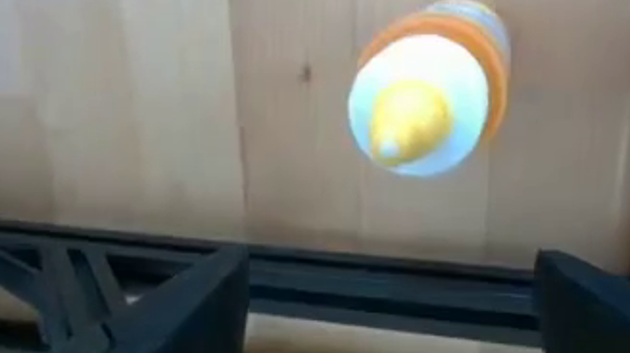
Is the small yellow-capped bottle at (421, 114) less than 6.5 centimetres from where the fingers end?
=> Yes
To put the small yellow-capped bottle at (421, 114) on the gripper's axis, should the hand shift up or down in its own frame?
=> Up
